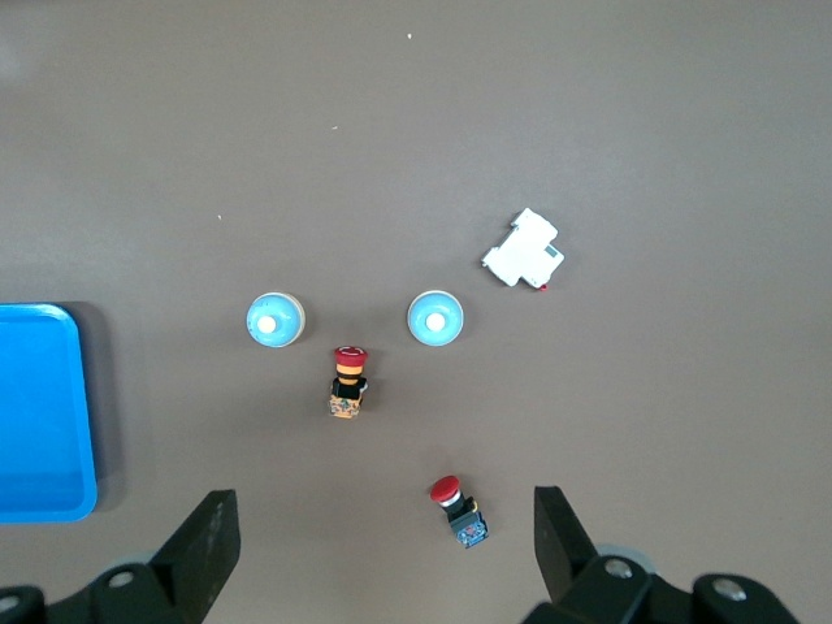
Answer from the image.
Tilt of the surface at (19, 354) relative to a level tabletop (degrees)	1
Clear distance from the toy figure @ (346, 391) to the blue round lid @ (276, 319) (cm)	4
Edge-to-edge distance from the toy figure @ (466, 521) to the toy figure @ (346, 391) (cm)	13
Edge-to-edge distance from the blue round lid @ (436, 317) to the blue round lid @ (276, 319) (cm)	12
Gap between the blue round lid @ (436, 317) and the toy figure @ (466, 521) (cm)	16
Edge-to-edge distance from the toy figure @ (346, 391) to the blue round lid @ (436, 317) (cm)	6
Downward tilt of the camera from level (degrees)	83
